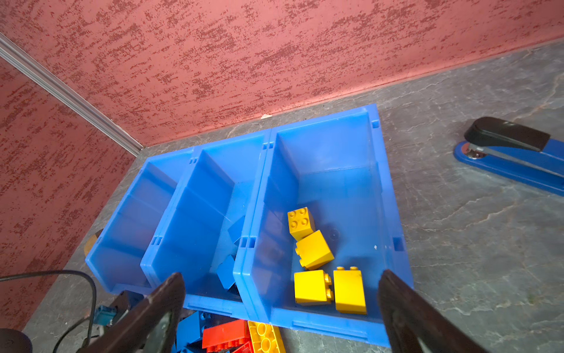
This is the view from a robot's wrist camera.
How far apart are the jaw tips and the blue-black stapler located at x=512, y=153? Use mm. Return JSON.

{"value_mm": 321}

